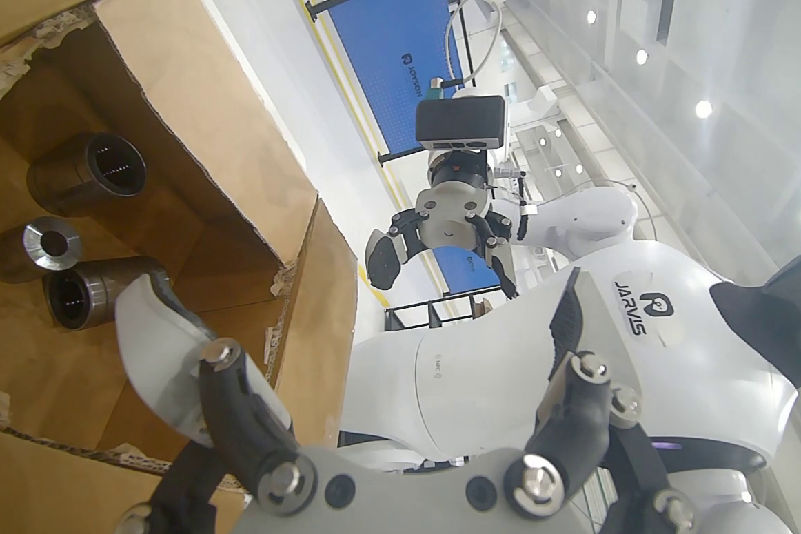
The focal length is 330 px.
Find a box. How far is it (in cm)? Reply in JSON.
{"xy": [136, 63], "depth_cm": 18.3}
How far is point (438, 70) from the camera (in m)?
2.735
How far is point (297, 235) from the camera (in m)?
0.332
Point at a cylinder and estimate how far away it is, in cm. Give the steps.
Position in the image: (87, 171)
Endpoints: (71, 137), (97, 204)
Apparent size = √((97 − 71)² + (204 − 137)²) = 72 px
Physical size ≈ 5.1 cm
Depth = focal length × physical size / apparent size = 330 × 5.1 / 72 = 23.4 cm
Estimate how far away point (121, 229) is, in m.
0.301
